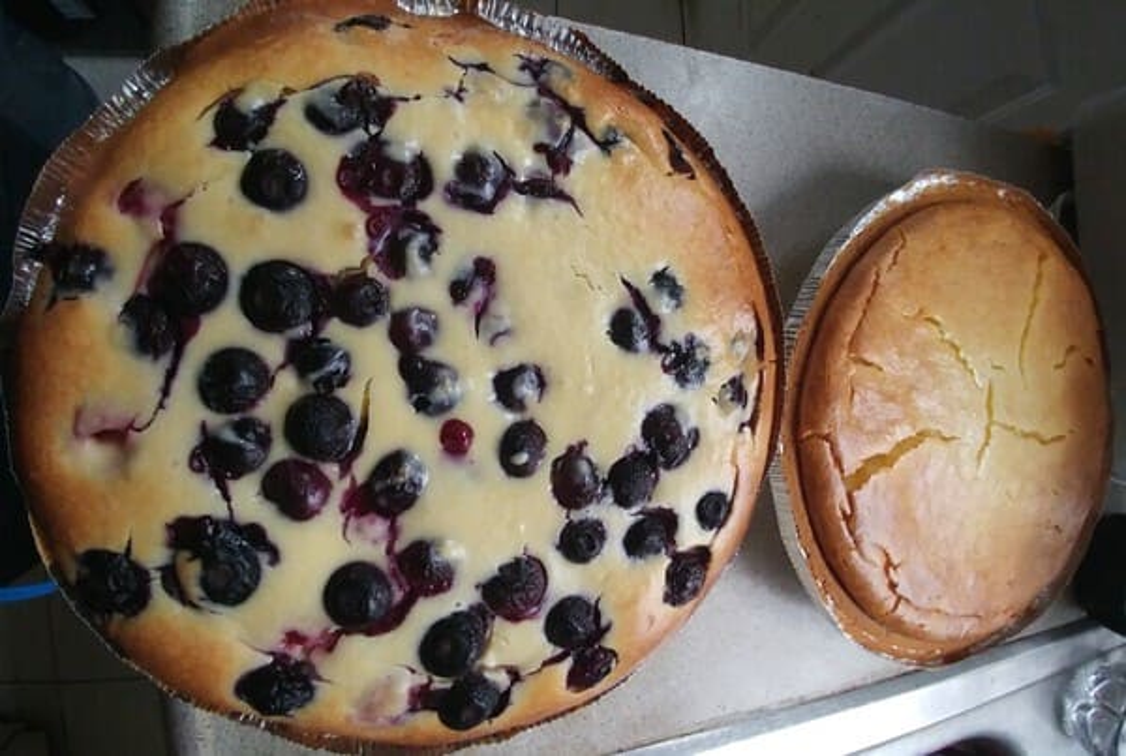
> The aluminum foil pan at [787, 454] — how long is it? Round it.
17 cm
> Sanity check: how long is the golden brown crust at [948, 421] really? Round it.
19 cm
